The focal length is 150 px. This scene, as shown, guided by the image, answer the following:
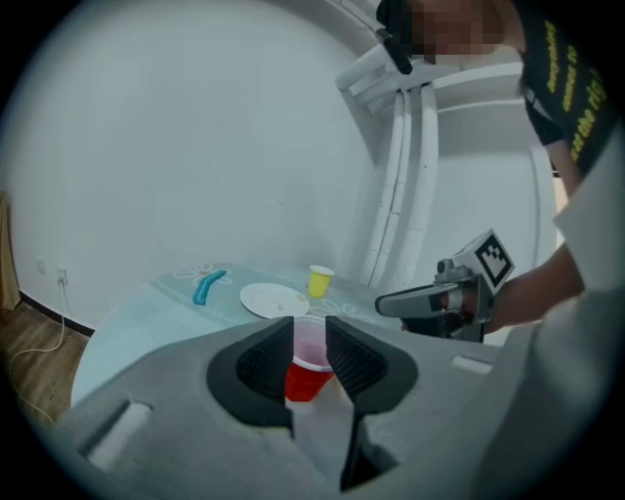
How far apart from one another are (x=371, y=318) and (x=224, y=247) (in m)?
0.674

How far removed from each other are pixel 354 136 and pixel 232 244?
42.52 inches

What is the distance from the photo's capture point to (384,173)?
3.248 ft

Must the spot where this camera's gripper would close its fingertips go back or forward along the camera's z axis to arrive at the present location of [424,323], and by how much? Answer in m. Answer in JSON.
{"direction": "forward", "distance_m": 0.030}

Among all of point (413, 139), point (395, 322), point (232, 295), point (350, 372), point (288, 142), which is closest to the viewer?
point (350, 372)

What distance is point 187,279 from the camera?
0.280 m

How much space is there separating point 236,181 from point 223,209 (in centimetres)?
14.7

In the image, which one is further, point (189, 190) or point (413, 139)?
point (413, 139)

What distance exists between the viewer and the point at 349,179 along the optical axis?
94.7 cm

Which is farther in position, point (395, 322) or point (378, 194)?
point (378, 194)

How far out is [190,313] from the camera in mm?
189

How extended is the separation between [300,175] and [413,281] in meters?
0.879

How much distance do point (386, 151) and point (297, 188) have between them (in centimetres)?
83.2

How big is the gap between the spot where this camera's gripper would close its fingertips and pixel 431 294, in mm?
120

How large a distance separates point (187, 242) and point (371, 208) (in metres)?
1.149

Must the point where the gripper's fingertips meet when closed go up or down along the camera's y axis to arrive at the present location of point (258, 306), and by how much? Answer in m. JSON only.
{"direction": "down", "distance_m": 0.070}

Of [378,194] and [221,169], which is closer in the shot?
[221,169]

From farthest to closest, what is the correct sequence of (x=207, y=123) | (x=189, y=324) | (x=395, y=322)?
(x=207, y=123) > (x=395, y=322) > (x=189, y=324)

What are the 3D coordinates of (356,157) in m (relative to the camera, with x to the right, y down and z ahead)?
(0.327, -0.632, 0.946)

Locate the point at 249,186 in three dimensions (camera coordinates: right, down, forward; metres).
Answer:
(-0.298, -0.284, 0.648)

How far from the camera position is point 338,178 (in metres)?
0.899

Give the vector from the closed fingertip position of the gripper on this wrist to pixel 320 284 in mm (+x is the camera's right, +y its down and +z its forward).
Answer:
(18, 57, 291)

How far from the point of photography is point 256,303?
11.14 inches

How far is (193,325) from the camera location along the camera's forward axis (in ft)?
0.557

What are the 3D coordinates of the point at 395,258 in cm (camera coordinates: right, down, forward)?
(40.5, 6.4, 64.7)

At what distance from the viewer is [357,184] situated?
3.267 feet

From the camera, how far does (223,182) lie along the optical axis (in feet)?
1.914
